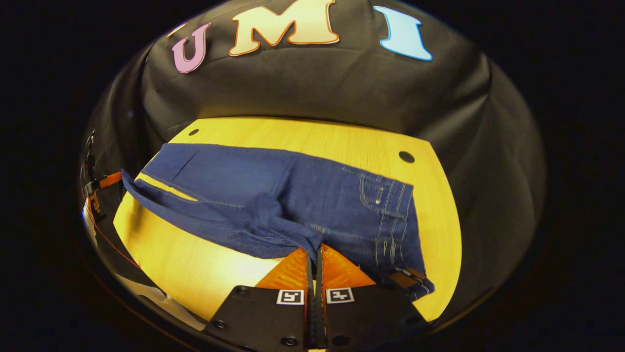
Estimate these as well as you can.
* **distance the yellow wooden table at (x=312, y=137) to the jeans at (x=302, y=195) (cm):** 26
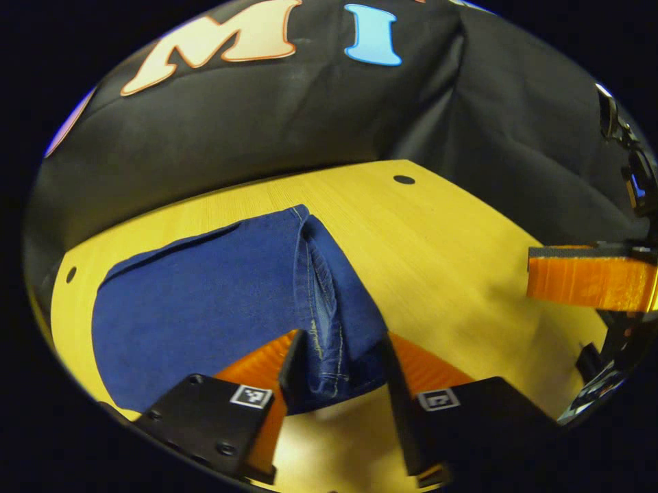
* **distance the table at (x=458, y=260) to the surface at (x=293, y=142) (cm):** 41
